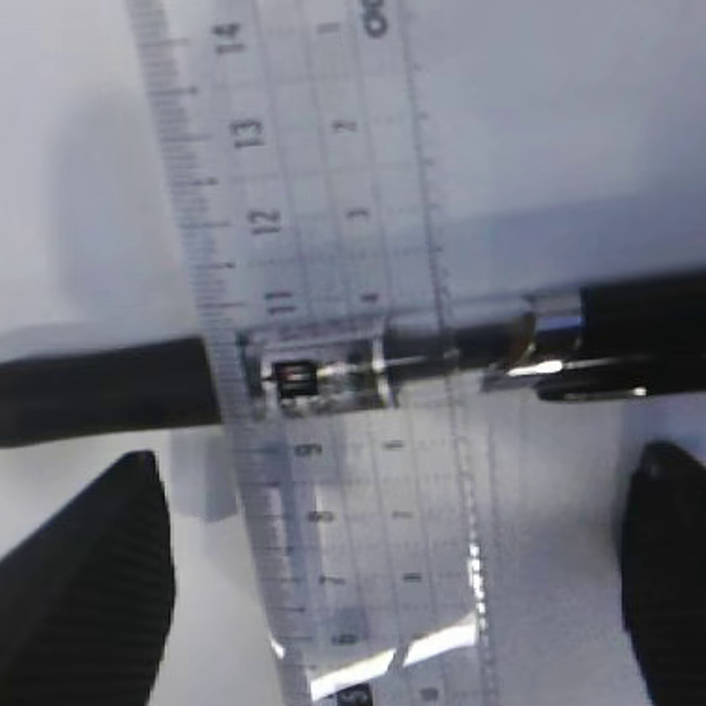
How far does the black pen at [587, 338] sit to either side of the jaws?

My estimate is 0.022 meters right.

